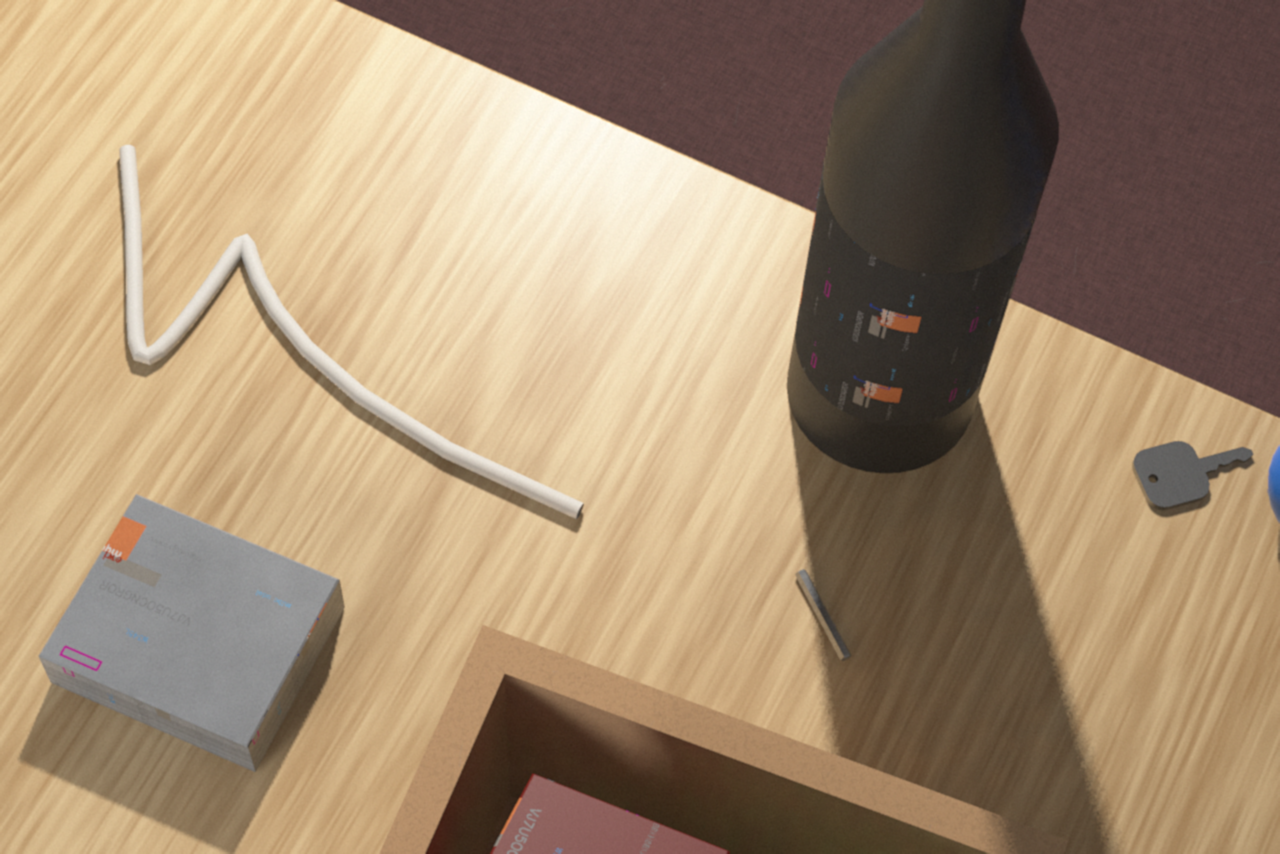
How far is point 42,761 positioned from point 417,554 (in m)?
0.159

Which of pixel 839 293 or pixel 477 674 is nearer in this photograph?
pixel 477 674

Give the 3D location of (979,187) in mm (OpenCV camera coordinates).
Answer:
(111, -78, 804)

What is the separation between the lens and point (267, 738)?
35.61 inches

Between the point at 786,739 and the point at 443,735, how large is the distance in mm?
110

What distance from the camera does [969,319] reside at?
2.873 feet

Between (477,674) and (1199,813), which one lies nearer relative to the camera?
(477,674)

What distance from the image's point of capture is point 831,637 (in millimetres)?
936

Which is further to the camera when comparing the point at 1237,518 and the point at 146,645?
the point at 1237,518

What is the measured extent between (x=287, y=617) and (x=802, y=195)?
4.179 feet

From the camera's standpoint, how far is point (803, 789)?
789mm

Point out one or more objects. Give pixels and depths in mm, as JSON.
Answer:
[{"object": "key", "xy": [1179, 472], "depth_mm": 975}]

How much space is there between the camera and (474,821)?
2.770 ft

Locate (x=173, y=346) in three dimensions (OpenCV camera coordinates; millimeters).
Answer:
(-186, -32, 987)

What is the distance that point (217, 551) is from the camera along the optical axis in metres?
0.919

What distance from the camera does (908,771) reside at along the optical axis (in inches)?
36.05

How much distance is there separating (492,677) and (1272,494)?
1.077 feet

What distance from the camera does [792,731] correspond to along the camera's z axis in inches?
36.28
